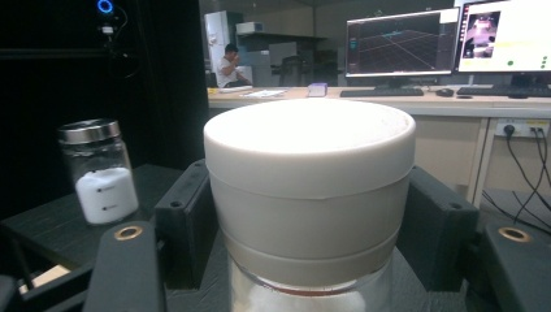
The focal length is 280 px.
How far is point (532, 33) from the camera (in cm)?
117.3
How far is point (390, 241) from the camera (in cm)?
7.4
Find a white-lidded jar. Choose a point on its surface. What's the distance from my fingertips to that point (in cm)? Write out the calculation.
Where the fingertips would meet: at (296, 178), depth ≈ 11.2 cm
White-lidded jar: at (311, 195), depth ≈ 6.0 cm
Ahead = object depth - fingertip depth = 6.0 - 11.2 = -5.2 cm
Right of the fingertips ≈ -0.1 cm
Down from the fingertips ≈ 0.0 cm
Straight-line distance = sqrt(ahead^2 + right^2 + down^2) = sqrt((-5.2)^2 + (-0.1)^2 + 0.0^2) = 5.2 cm
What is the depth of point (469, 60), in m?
1.32
